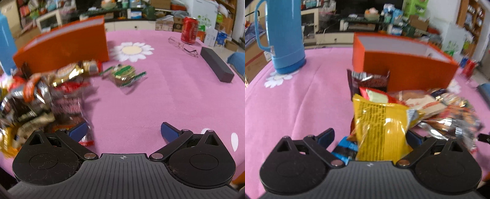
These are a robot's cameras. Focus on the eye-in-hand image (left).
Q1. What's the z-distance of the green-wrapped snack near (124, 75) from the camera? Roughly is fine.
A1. 21 cm, roughly.

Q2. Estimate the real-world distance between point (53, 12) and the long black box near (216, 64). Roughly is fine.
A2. It comes to 196 cm.

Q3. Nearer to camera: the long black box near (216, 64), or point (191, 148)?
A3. Going with point (191, 148).

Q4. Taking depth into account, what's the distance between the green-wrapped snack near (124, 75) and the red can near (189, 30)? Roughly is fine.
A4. I'd say 34 cm.

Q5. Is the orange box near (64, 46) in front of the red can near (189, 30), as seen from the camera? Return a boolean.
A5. true

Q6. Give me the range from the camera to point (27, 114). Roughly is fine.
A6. 12 cm, roughly.

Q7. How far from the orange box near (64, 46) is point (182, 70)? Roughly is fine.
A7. Straight line: 29 cm.

